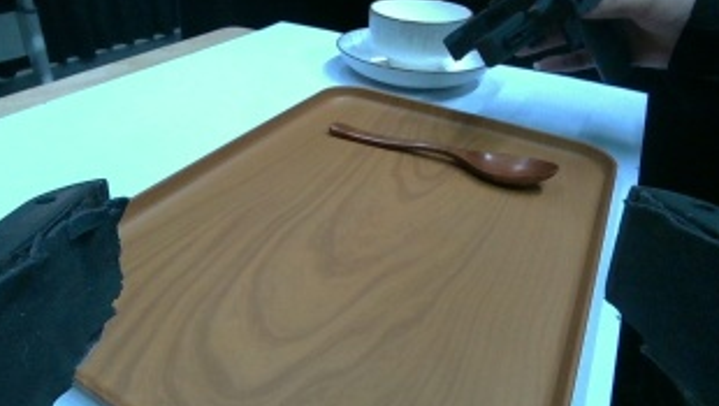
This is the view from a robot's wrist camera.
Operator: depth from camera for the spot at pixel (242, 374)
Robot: 8.9 inches.
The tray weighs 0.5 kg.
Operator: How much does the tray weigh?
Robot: 0.5 kg
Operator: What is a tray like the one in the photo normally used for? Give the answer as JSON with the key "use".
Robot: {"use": "carrying and serving food or drinks"}
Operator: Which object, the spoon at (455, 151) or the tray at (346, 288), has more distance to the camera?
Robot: The spoon.
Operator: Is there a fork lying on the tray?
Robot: No, there isn't.
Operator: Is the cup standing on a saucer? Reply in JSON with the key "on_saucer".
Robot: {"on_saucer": "yes"}
